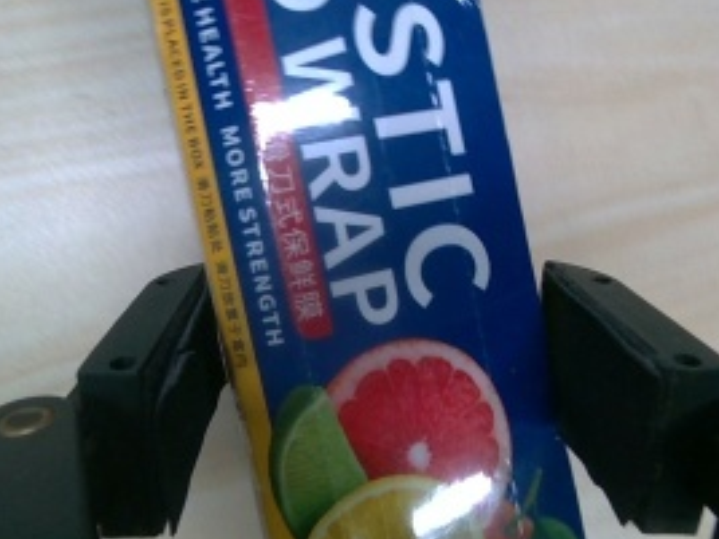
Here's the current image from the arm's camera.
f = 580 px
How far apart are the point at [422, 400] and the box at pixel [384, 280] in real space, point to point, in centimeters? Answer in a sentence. The point at [422, 400] and the box at pixel [384, 280] sit about 1.8cm from each other.
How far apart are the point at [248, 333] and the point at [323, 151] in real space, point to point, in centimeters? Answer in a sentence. The point at [248, 333] and the point at [323, 151] sit about 2.8cm from each other.
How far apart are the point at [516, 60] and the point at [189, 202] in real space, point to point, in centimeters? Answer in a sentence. The point at [516, 60] and the point at [189, 202] sit about 8.8cm from each other.
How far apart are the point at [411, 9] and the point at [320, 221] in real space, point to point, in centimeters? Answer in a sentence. The point at [411, 9] and the point at [320, 221] sit about 3.5cm from each other.
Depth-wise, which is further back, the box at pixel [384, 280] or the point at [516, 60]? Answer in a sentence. As for the box at pixel [384, 280] and the point at [516, 60], the farther away is the point at [516, 60].
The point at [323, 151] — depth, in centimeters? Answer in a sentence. The camera is separated from the point at [323, 151] by 8.3cm.
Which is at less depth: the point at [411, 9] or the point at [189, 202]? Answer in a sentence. The nearer to the camera, of the point at [411, 9] and the point at [189, 202], is the point at [411, 9].
